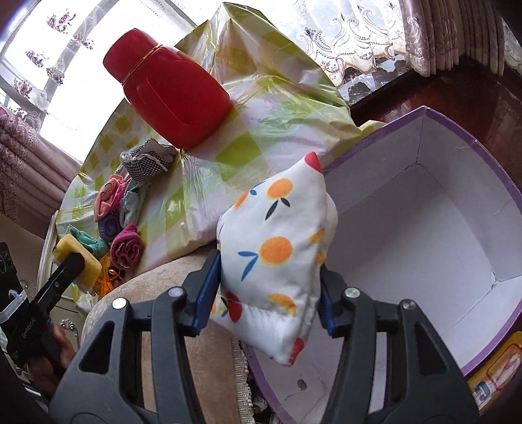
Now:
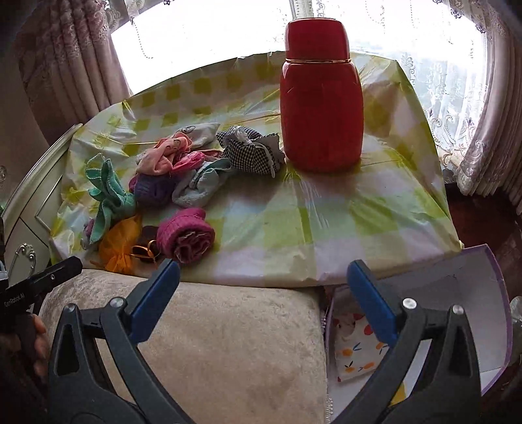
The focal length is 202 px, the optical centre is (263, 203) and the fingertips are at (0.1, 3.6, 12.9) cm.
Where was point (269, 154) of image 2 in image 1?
[153, 156]
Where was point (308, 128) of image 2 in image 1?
[162, 119]
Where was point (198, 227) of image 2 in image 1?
[125, 238]
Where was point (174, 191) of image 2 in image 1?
[120, 221]
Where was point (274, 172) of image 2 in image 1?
[164, 166]
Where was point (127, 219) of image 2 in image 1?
[103, 257]
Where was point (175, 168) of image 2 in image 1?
[111, 205]
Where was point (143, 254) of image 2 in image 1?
[114, 275]
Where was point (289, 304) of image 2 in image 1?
[177, 267]
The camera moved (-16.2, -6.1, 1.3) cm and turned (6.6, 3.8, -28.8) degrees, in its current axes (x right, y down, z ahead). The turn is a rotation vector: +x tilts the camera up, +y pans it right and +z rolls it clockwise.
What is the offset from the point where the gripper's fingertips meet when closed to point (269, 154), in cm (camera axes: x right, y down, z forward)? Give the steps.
Same point in image 1: (153, 156)
Lens distortion: too large to triangulate
Estimated depth ≈ 28.5 cm
Right of the camera ≈ 0.8 cm
Down from the camera ≈ -7.1 cm
From the fingertips = (right, down, depth) − fingertips = (0.8, -7.1, 28.5) − (0.1, 3.6, 12.9) = (0.7, -10.7, 15.6) cm
Between the fingers? no
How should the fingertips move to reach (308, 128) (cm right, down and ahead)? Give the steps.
Same point in image 1: (162, 119)
Lens distortion: too large to triangulate
Estimated depth ≈ 25.5 cm
Right of the camera ≈ 6.0 cm
Down from the camera ≈ -10.2 cm
From the fingertips = (right, down, depth) − fingertips = (6.0, -10.2, 25.5) − (0.1, 3.6, 12.9) = (5.9, -13.8, 12.6) cm
Between the fingers? no
